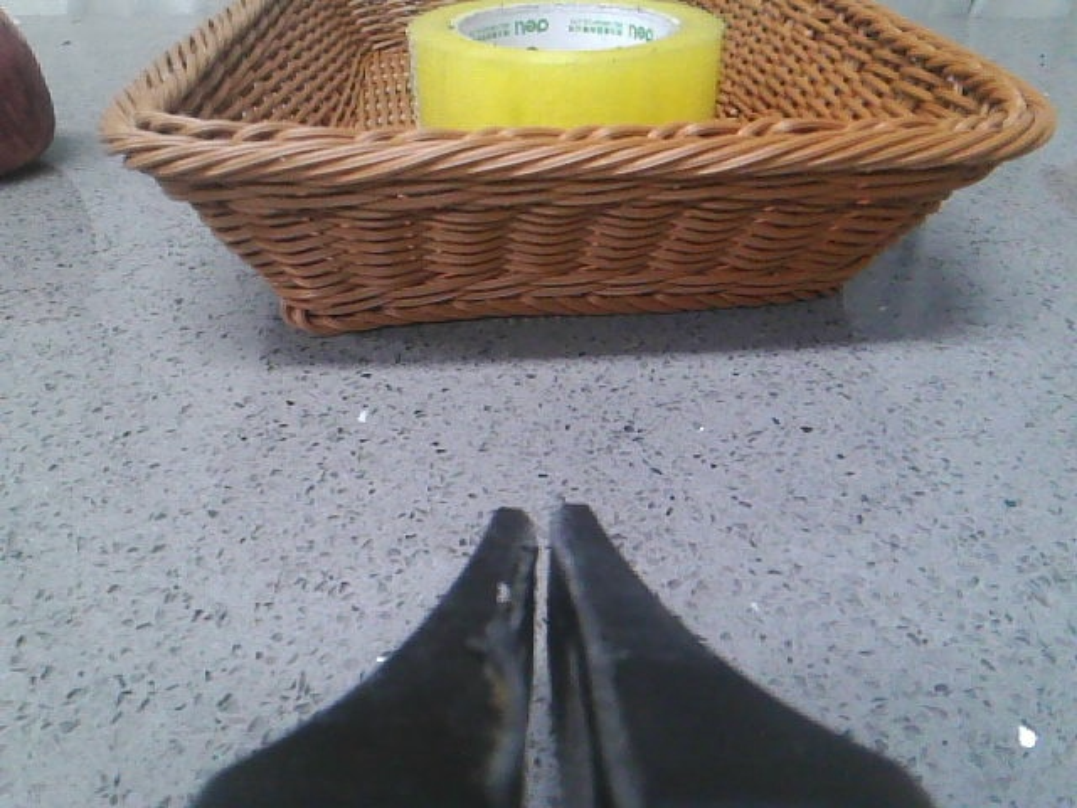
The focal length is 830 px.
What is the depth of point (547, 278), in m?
0.236
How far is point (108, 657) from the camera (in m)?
0.156
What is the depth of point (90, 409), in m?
0.218
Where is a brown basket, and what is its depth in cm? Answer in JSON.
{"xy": [281, 147], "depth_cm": 18.5}
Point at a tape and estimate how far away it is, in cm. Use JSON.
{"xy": [495, 63], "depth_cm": 25.3}
